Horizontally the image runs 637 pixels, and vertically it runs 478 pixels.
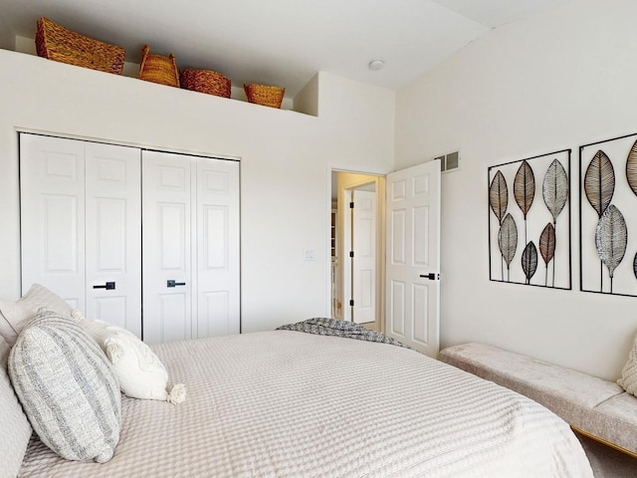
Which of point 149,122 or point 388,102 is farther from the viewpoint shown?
point 388,102

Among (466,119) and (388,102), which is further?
(388,102)

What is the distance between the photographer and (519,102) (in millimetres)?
2467

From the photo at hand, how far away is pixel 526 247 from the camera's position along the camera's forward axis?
7.91 ft

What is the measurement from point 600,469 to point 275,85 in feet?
13.3

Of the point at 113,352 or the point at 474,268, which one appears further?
the point at 474,268

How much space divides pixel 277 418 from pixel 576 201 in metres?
2.28

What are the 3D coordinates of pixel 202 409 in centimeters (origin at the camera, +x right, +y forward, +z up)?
(-39, 109, -58)

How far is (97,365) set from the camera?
0.93 meters

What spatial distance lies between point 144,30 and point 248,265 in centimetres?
210

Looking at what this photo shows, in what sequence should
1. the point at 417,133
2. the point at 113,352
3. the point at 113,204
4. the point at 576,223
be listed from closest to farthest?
1. the point at 113,352
2. the point at 576,223
3. the point at 113,204
4. the point at 417,133

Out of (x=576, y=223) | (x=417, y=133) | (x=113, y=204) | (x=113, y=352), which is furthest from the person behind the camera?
(x=417, y=133)

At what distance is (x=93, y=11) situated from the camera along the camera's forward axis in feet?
7.69

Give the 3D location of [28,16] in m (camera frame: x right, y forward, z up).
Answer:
(-2.14, 2.36, 1.64)

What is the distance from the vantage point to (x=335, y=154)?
3395mm

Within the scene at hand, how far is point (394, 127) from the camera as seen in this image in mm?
3727

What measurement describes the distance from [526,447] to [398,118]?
3368mm

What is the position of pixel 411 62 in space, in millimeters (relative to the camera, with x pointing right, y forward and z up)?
(905, 3115, 1719)

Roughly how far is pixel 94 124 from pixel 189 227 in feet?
3.37

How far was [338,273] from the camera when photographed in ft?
16.7

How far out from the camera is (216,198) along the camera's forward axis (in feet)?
9.57

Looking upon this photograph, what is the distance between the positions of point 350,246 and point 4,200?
3.77 m

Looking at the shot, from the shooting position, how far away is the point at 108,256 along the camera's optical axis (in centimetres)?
251
